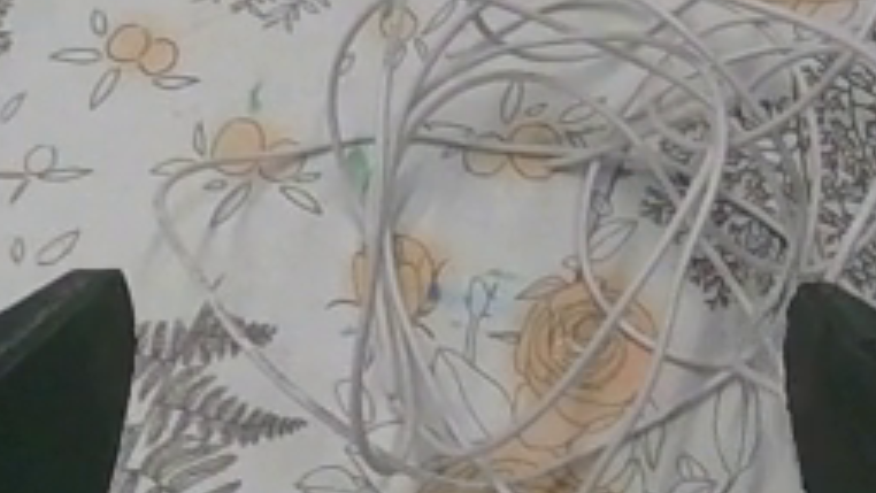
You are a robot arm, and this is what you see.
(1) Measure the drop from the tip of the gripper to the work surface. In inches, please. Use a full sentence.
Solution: The fingertips are 4.2 in off the work surface.
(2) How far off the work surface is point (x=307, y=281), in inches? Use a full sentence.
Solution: Measured up from the work surface, point (x=307, y=281) is at 0.0 in.
